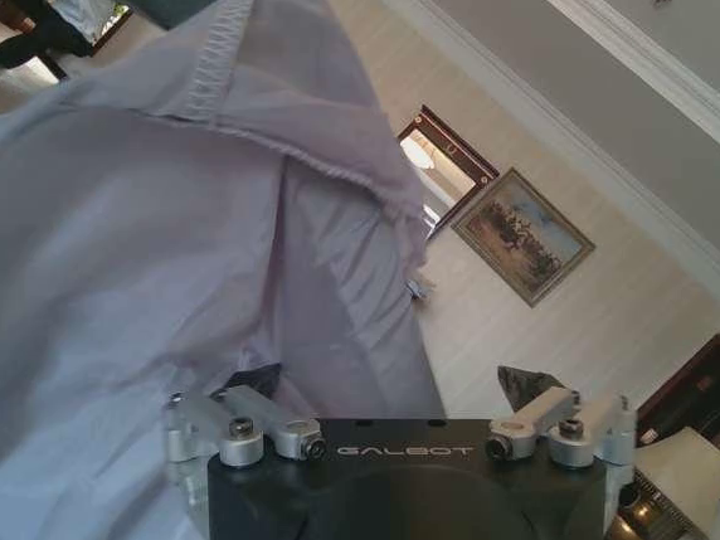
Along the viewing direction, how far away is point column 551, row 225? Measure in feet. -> Around 11.5 ft.
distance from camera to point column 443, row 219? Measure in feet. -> About 11.7 ft from the camera.
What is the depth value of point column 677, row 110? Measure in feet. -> Roughly 8.2 ft from the viewpoint.
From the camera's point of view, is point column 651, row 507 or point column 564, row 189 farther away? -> Point column 564, row 189, by depth.
